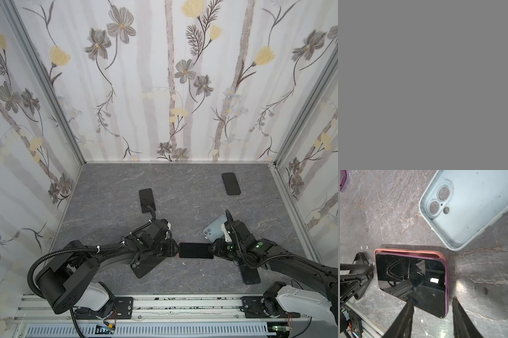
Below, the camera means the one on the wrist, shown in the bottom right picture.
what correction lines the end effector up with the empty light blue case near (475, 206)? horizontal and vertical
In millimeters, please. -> Just 44mm right and 81mm up.
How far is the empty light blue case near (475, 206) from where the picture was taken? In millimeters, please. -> It's roughly 94mm from the lens.
